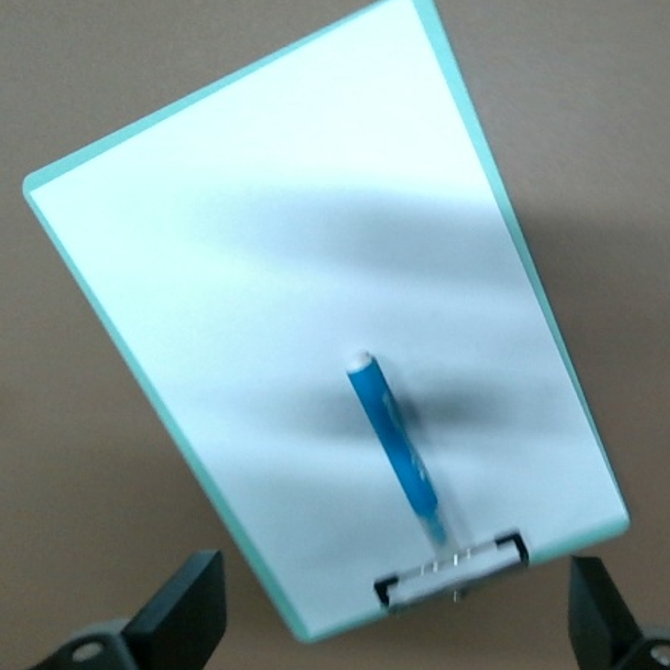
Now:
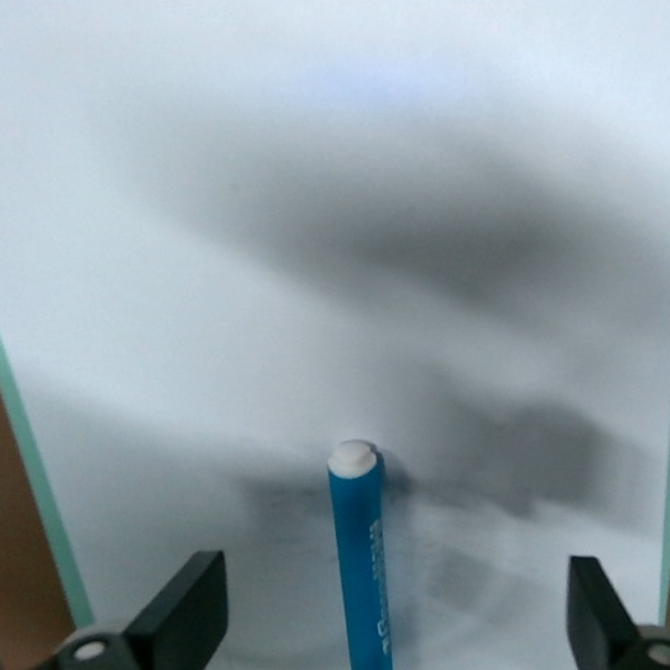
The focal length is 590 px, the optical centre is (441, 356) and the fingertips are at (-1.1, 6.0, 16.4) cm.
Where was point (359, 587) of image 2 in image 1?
[391, 439]
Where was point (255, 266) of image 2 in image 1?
[274, 273]
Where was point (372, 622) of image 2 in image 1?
[408, 460]
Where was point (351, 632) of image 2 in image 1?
[398, 473]
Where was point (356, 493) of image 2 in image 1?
[366, 380]
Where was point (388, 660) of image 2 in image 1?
[427, 484]
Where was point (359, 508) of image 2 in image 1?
[372, 390]
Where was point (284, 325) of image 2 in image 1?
[298, 302]
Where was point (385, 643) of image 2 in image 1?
[421, 472]
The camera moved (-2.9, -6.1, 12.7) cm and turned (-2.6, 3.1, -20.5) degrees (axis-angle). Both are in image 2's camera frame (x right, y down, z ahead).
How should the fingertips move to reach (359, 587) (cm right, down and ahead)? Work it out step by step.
In image 1: (391, 439)
Lens distortion: small
With the camera's turn undone = (391, 439) rotated by (2.6, -3.1, 20.5) degrees = (338, 384)
Parallax in y = 384 - 587 = -203 px
Pixels from centre = 384 - 356 = 28 px
Depth = (focal length * move down - pixels from centre * move ahead) / parallax = (590 * (-6.1) - 28 * 12.7) / (-203) = (-3599 - 355.6) / (-203) = -3954.6 / (-203) = 19.5 cm
Right of the camera = (x - centre x) * depth / focal length = (359 - 441) * 19.5 / 590 = -2.7 cm
Down from the camera = (y - centre y) * depth / focal length = (587 - 356) * 19.5 / 590 = 7.6 cm
Offset = (right, down, depth) - fingertips = (-2.7, 7.6, 19.5) - (-1.1, 6.0, 16.4) = (-1.6, 1.6, 3.1) cm
Between the fingers? no
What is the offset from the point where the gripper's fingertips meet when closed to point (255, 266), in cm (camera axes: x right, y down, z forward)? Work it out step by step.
In image 1: (274, 273)
Lens distortion: small
With the camera's turn undone = (274, 273) rotated by (2.6, -3.1, 20.5) degrees = (284, 184)
Parallax in y = 184 - 266 = -82 px
Pixels from centre = 184 - 356 = -172 px
Depth = (focal length * move down - pixels from centre * move ahead) / parallax = (590 * (-6.1) - (-172) * 12.7) / (-82) = (-3599 - (-2184.4)) / (-82) = -1414.6 / (-82) = 17.3 cm
Right of the camera = (x - centre x) * depth / focal length = (255 - 441) * 17.3 / 590 = -5.5 cm
Down from the camera = (y - centre y) * depth / focal length = (266 - 356) * 17.3 / 590 = -2.6 cm
Offset = (right, down, depth) - fingertips = (-5.5, -2.6, 17.3) - (-1.1, 6.0, 16.4) = (-4.4, -8.6, 0.9) cm
Between the fingers? no
